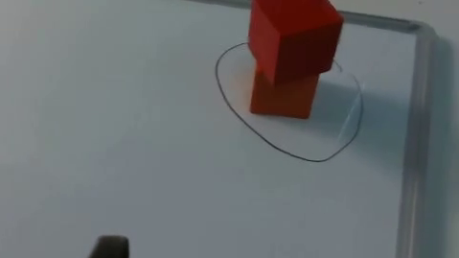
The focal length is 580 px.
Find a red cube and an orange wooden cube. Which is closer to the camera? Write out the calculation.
Red cube: at (296, 24), depth ≈ 40.8 cm
Orange wooden cube: at (289, 100), depth ≈ 46.9 cm
Depths: 40.8 < 46.9
Closer: red cube
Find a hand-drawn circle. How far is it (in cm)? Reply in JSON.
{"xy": [315, 139], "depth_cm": 47.0}
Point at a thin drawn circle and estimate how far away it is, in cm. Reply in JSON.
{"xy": [277, 148], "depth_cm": 46.7}
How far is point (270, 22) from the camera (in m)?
0.413
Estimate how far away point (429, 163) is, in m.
0.452
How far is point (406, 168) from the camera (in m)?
0.448
